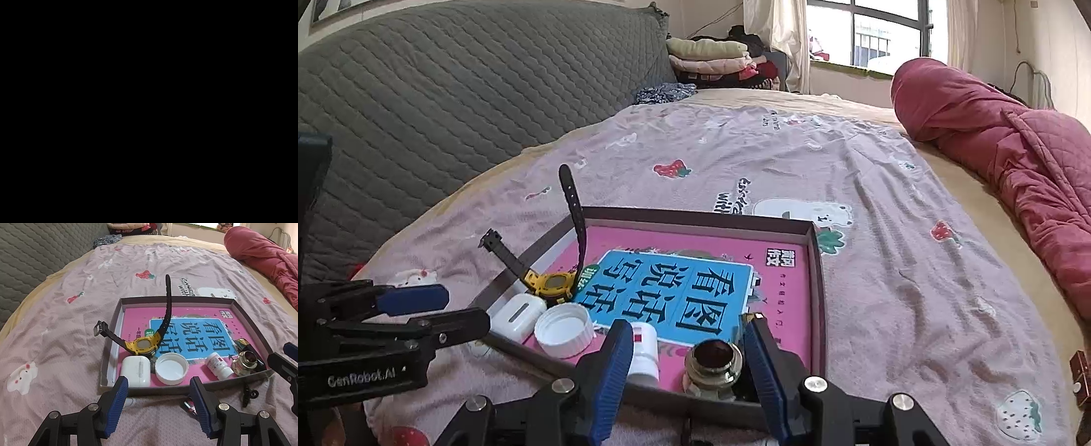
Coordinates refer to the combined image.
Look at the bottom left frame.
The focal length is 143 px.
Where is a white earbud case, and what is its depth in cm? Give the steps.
Pixel: (136, 371)
Endpoints: (120, 371), (150, 371)
Span in pixels = 150 − 120 = 30 px
Real span ≈ 4.3 cm
Depth = focal length × real span ÷ span in pixels = 143 × 4.3 ÷ 30 = 20.5 cm
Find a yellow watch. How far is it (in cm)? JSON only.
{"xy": [143, 346], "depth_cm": 23.6}
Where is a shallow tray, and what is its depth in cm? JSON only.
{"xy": [250, 320], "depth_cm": 28.3}
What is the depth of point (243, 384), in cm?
20.3
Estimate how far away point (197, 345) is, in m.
0.260
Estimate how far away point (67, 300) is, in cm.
35.7
